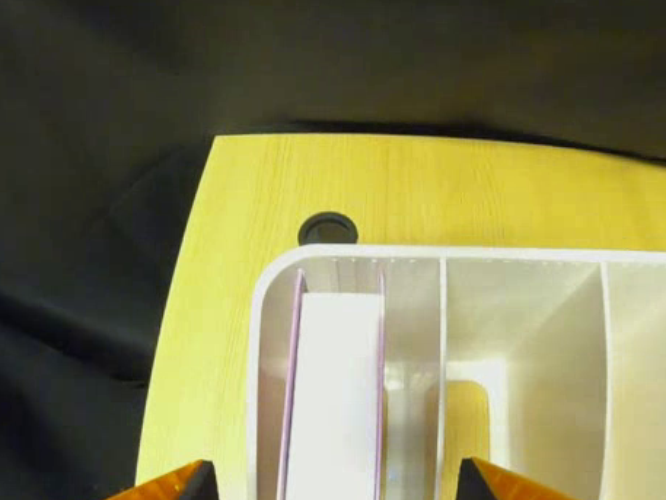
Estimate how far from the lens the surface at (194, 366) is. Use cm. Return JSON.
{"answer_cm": 37.3}
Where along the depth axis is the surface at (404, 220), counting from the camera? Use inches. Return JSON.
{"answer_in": 16.9}
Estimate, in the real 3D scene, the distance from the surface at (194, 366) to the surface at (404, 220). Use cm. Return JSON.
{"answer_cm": 24.1}
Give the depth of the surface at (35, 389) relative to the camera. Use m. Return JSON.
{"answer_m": 0.533}
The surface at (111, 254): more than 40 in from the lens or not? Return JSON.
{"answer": false}
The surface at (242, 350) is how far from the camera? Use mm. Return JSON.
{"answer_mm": 378}
